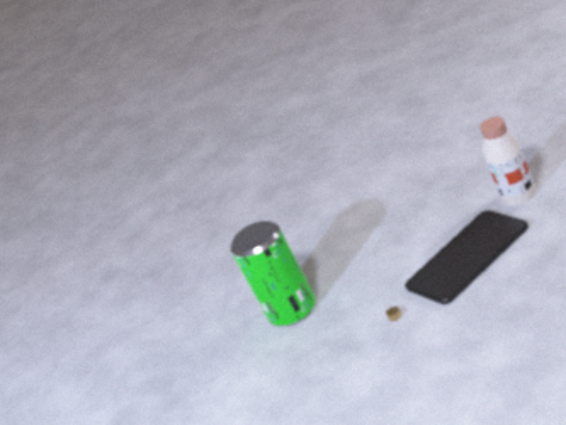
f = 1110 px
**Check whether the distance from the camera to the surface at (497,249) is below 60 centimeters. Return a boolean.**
false

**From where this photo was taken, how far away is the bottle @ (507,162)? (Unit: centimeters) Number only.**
136

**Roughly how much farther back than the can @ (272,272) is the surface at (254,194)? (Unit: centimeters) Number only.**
34

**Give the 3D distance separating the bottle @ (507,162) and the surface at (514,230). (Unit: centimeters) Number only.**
8

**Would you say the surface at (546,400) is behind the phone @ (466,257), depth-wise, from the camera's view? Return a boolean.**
false

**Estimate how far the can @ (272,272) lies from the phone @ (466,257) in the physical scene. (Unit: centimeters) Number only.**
23

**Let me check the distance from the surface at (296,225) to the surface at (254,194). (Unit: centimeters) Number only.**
14

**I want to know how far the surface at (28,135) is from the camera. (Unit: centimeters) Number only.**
225

